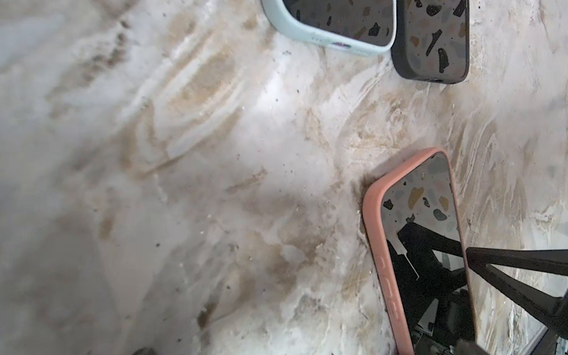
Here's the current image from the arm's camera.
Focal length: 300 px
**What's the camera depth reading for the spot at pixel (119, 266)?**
Roughly 0.093 m

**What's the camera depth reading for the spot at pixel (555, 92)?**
Roughly 0.352 m

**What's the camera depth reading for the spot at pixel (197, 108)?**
Roughly 0.107 m

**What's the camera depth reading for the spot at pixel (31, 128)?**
Roughly 0.083 m

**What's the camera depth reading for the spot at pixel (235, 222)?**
Roughly 0.114 m

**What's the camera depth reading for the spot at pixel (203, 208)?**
Roughly 0.108 m

